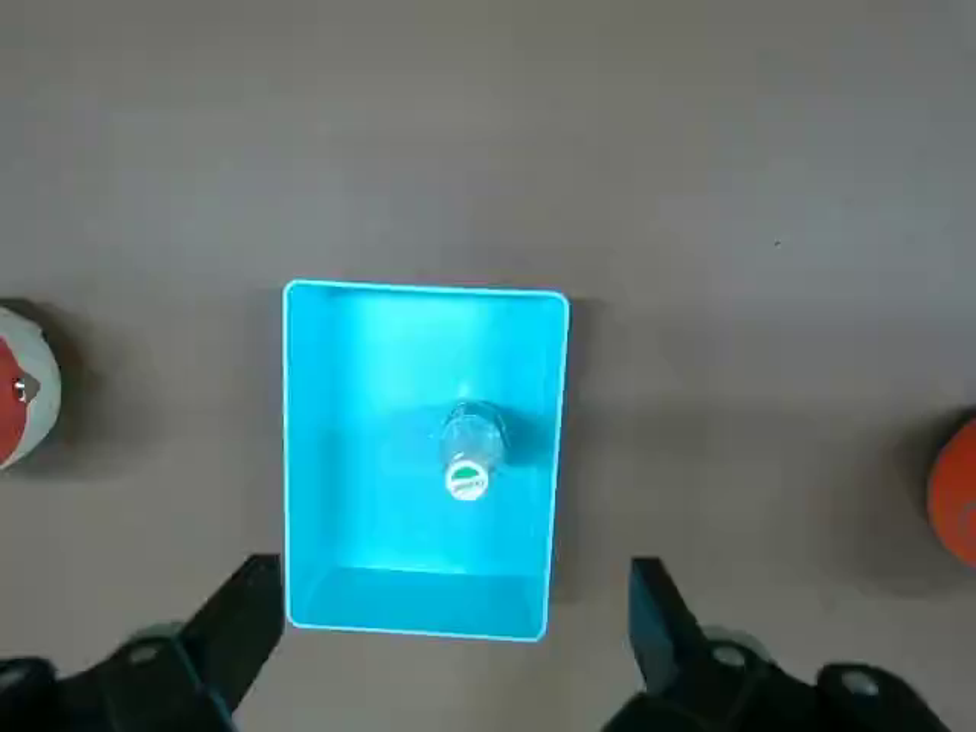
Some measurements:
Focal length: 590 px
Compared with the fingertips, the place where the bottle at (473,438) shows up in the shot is higher.
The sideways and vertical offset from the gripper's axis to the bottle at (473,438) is 0.5 inches left and 1.8 inches down.
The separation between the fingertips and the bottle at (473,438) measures 13.3 inches.
